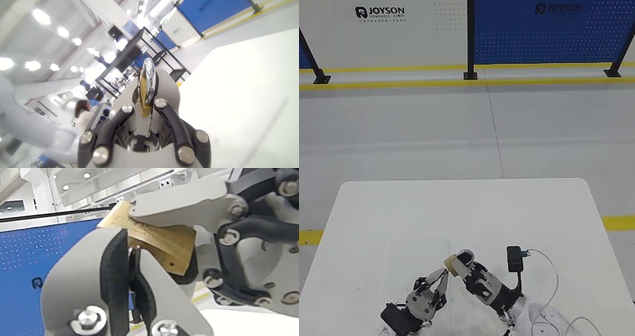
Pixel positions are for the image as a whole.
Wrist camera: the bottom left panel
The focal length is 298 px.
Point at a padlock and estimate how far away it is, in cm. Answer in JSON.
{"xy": [170, 247], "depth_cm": 13.6}
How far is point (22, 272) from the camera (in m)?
2.258
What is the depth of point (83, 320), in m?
0.086
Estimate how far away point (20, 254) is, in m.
2.264
